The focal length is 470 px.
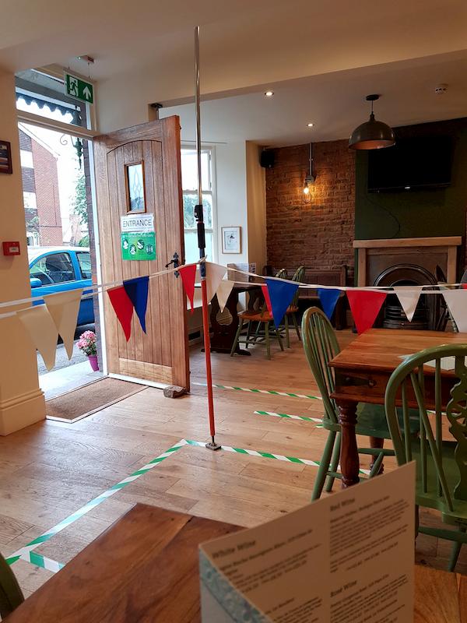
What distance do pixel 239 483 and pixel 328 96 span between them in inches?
150

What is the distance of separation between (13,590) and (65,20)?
2.54 metres

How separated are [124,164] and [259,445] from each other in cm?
245

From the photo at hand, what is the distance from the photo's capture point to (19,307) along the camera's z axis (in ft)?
10.0

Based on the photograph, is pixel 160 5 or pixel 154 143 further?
pixel 154 143

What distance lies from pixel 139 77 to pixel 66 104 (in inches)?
25.4

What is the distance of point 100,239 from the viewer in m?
4.07

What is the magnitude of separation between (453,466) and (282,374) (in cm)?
277

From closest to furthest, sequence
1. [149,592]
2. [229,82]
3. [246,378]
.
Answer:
[149,592], [229,82], [246,378]

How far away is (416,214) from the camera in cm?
593

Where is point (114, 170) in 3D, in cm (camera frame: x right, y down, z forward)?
(-98, -116, 385)

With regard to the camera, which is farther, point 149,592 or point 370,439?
point 370,439

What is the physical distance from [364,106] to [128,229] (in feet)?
9.58

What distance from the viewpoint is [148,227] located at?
3.70 m

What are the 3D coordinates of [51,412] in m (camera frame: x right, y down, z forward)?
(-1.32, 0.73, 3.39)

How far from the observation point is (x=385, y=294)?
2504mm

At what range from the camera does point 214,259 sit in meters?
6.74

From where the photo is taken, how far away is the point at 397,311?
5801 millimetres

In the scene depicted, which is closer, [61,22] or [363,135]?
[61,22]

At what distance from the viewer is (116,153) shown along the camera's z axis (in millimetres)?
3826

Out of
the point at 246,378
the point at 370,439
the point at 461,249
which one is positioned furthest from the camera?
the point at 461,249

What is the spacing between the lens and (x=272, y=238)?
697 centimetres

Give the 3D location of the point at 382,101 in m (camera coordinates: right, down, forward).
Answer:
(1.55, -2.18, 4.84)
